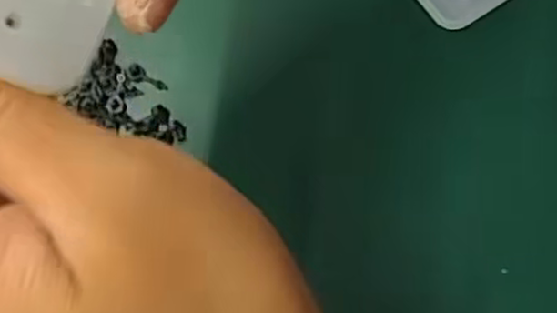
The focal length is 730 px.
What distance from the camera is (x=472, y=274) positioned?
0.317 m

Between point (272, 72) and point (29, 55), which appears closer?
point (29, 55)

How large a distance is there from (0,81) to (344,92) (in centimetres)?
20.2

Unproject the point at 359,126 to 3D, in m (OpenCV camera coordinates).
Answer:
(0.037, -0.014, 0.328)

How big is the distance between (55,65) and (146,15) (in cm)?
2.1

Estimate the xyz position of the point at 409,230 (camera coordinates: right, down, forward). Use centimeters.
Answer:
(5.8, 3.2, 32.6)

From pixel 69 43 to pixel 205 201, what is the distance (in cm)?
4.2

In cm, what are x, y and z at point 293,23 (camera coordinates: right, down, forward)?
(0.7, -5.9, 31.8)

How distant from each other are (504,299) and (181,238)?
8.19 inches

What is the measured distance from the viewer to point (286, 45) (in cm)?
32.1

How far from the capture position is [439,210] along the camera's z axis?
324 millimetres

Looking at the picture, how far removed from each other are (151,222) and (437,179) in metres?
0.209

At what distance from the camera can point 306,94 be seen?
1.073 ft

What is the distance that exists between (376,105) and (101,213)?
0.208 m

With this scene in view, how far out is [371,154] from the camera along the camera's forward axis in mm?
329

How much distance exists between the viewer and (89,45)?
151 mm

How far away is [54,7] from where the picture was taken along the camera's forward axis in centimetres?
14.7

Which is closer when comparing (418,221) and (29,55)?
(29,55)

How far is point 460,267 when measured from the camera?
0.319m

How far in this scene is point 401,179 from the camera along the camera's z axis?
32.7cm
